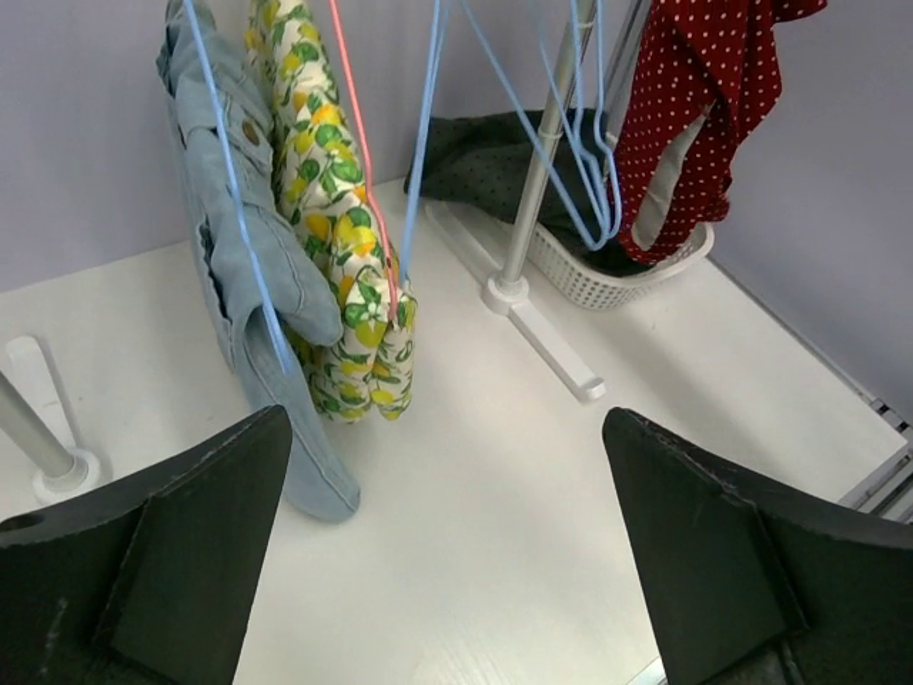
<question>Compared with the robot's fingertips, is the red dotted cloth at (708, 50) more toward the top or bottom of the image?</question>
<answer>Top.</answer>
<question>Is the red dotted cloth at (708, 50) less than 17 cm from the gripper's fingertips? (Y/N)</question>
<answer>N.</answer>
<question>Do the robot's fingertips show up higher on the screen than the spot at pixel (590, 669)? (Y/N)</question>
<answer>Y.</answer>
